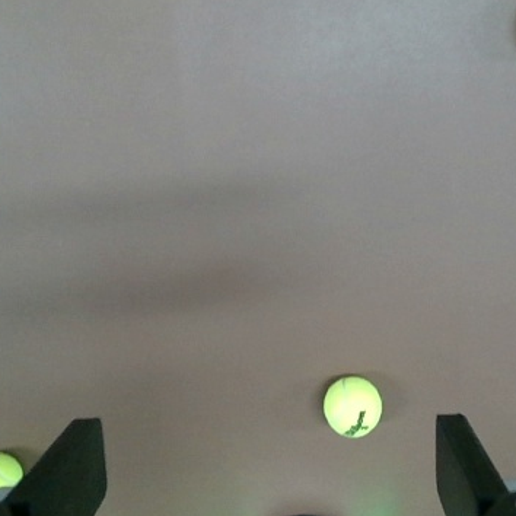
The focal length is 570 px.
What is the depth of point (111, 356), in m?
0.68
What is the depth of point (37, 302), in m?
0.66
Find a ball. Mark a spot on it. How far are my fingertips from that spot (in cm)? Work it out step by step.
Where the fingertips would meet: pixel (271, 424), depth ≈ 16.4 cm
Ball: pixel (352, 400), depth ≈ 64.2 cm
Ahead = object depth - fingertip depth = 64.2 - 16.4 = 47.8 cm
Right of the fingertips ≈ 6.1 cm
Down from the fingertips ≈ 14.6 cm
Distance = √(ahead² + right² + down²) = √(47.8² + 6.1² + 14.6²) = 50.4 cm
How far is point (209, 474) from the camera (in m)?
0.72
